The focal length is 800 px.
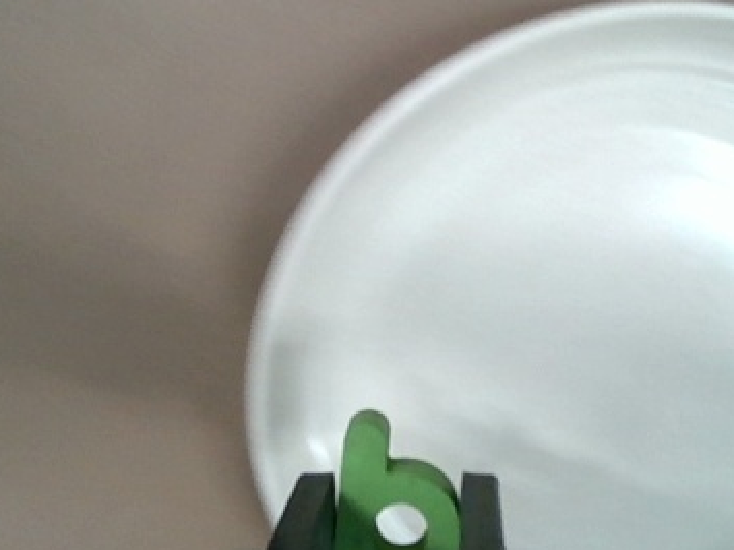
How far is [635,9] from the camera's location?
0.171 metres

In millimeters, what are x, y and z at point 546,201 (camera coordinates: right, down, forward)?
(46, -19, 202)

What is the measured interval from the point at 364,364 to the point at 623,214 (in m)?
0.078

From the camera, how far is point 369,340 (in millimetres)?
212

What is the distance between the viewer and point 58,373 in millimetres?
228

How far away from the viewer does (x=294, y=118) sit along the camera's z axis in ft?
0.677

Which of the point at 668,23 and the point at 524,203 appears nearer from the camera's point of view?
the point at 668,23

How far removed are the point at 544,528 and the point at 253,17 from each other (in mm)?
159

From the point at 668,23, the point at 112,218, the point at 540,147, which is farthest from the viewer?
the point at 112,218

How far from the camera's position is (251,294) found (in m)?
0.219

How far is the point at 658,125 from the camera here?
0.194 metres

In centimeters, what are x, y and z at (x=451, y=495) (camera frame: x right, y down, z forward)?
(1.6, 4.2, 15.4)

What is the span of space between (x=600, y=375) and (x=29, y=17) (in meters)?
0.173

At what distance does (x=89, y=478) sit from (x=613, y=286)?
0.508 feet

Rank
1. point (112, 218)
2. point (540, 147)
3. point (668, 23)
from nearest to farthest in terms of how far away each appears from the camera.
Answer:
point (668, 23)
point (540, 147)
point (112, 218)

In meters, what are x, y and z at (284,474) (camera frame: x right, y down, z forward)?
(-0.021, 0.051, 0.211)

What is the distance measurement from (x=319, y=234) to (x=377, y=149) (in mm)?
25

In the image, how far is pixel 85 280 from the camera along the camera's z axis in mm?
221

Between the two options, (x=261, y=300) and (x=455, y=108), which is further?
(x=261, y=300)

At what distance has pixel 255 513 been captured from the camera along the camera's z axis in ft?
0.774

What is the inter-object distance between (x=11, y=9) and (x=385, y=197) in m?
0.104

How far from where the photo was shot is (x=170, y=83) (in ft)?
0.677

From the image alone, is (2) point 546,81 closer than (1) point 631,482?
Yes
